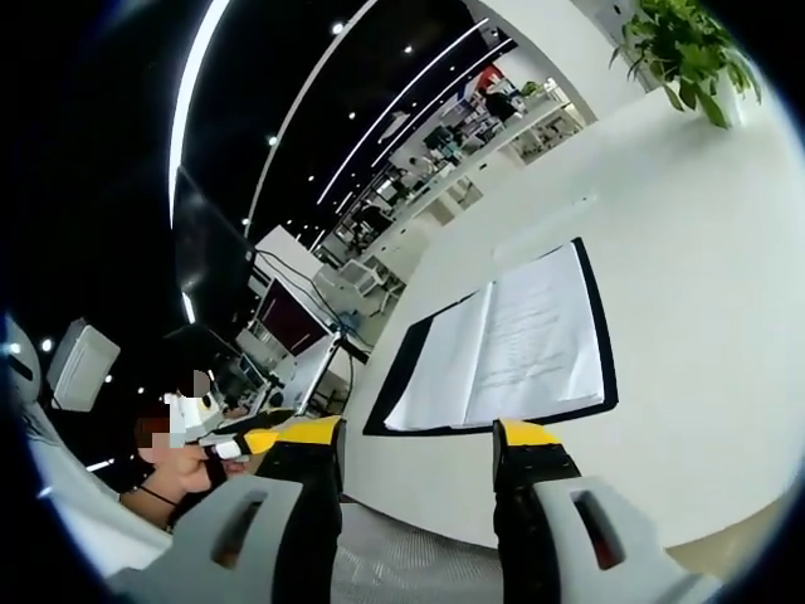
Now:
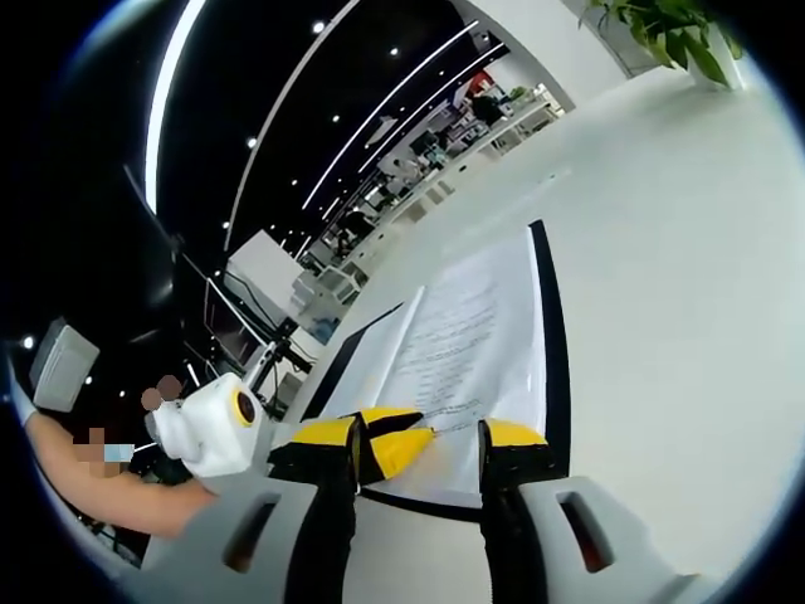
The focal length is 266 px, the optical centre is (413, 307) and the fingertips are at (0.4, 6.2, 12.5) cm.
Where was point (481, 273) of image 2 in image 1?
[541, 273]
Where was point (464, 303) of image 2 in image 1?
[533, 296]
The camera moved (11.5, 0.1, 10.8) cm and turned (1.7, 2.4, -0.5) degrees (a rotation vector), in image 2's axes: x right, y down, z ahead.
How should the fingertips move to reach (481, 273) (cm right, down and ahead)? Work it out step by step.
In image 1: (541, 273)
Lens distortion: too large to triangulate
Depth by eye ~ 30.7 cm
Right of the camera ~ 8.0 cm
Down from the camera ~ -4.0 cm
Offset = (right, down, depth) - fingertips = (8.0, -4.0, 30.7) - (0.4, 6.2, 12.5) = (7.6, -10.2, 18.2) cm
Would closing now pinch that exact spot? no
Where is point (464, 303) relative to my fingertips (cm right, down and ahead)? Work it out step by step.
In image 1: (533, 296)
Lens distortion: too large to triangulate
Depth by eye ~ 28.6 cm
Right of the camera = (x - centre x) * depth / focal length = (464 - 413) * 28.6 / 266 = 5.5 cm
Down from the camera = (y - centre y) * depth / focal length = (303 - 307) * 28.6 / 266 = -0.4 cm
Offset = (right, down, depth) - fingertips = (5.5, -0.4, 28.6) - (0.4, 6.2, 12.5) = (5.1, -6.6, 16.1) cm
Would closing now pinch that exact spot? no
